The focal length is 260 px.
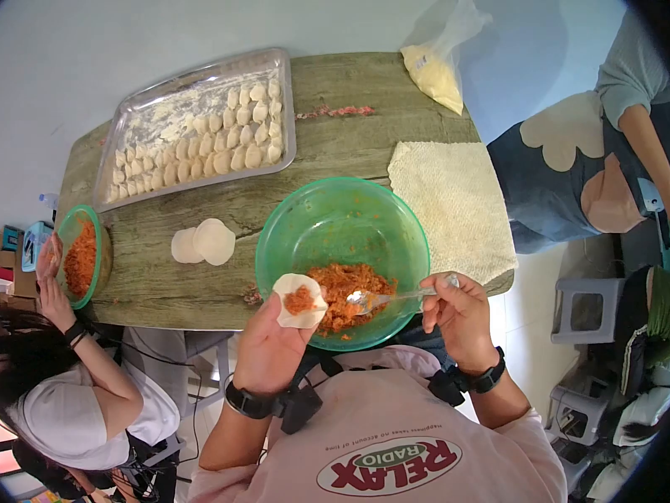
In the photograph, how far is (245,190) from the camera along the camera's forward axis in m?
0.434

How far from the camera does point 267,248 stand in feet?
1.138

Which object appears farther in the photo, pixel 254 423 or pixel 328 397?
pixel 328 397

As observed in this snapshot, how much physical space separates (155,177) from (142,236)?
126 mm

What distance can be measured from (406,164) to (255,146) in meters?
0.277

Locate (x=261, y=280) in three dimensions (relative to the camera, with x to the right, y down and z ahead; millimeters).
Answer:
(-102, 41, 346)

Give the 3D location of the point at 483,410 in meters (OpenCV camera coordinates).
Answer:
(0.222, 0.231, 0.276)

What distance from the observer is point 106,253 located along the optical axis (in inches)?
14.96

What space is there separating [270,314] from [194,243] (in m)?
0.251

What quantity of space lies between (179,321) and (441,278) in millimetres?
439

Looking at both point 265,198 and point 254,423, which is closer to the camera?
point 254,423

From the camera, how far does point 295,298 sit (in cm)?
29.9

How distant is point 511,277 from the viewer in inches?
16.13

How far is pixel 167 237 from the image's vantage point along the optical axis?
423 millimetres

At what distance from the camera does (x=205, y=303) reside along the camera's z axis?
15.98 inches

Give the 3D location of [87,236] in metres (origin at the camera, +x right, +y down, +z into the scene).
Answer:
(-0.567, -0.026, 0.384)

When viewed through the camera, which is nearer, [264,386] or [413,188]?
[264,386]

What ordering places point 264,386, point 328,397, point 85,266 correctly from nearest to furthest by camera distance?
point 264,386
point 328,397
point 85,266

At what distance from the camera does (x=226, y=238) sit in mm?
410

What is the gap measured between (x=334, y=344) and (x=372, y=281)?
11.5cm

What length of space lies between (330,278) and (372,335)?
0.100m

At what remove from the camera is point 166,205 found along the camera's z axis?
43.2 cm

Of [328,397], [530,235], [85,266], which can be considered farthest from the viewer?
[530,235]
